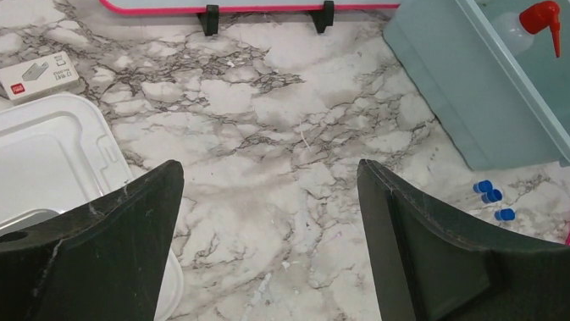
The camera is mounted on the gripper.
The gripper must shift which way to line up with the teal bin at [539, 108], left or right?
Right.
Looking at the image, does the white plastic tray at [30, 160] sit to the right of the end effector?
No.
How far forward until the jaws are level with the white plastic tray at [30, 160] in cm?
8.7 centimetres.
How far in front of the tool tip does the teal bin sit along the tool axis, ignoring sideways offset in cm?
16.8 centimetres.
